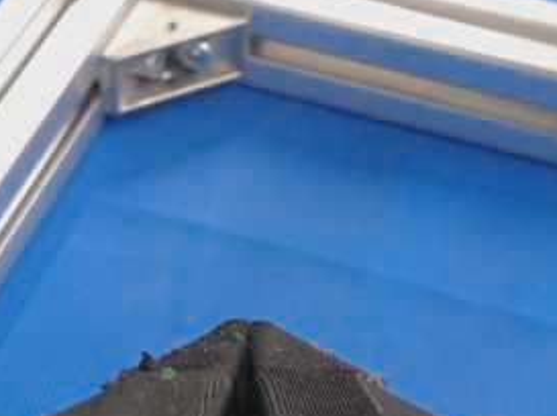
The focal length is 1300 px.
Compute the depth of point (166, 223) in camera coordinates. That's 30.9 cm.
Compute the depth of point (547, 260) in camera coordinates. That's 31.1 cm.
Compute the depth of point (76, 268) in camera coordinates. That's 29.7 cm.
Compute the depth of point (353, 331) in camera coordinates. That's 29.0 cm.
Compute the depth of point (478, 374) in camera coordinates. That's 28.5 cm.
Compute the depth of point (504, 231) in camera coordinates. That's 31.7 cm.
